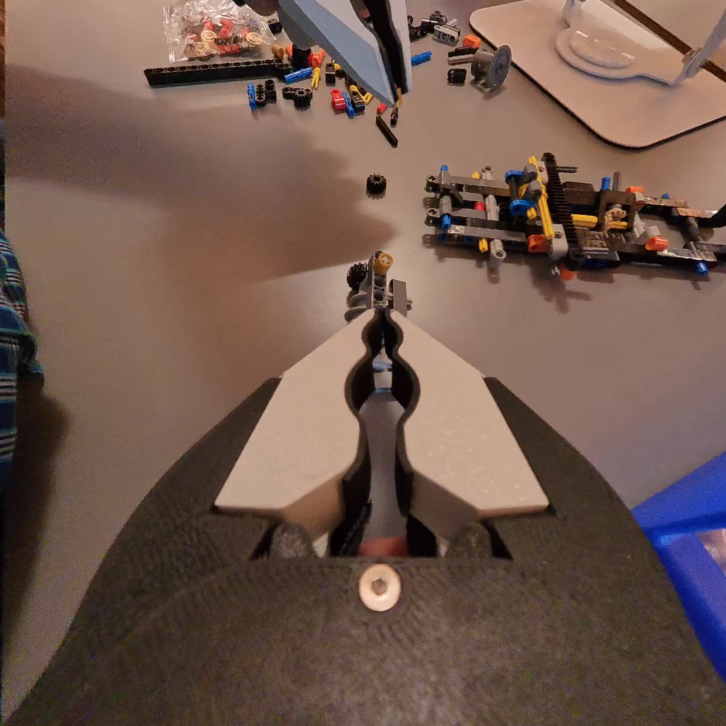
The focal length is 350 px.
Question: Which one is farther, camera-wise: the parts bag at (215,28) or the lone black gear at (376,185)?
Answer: parts bag

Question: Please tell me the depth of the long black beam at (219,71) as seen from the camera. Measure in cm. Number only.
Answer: 26.9

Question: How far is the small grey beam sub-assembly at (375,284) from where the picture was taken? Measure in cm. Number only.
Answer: 17.1

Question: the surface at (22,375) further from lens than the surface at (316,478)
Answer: yes

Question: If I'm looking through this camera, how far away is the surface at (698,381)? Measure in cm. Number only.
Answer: 18.0

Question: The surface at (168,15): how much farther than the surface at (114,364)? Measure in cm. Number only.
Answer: 12.5

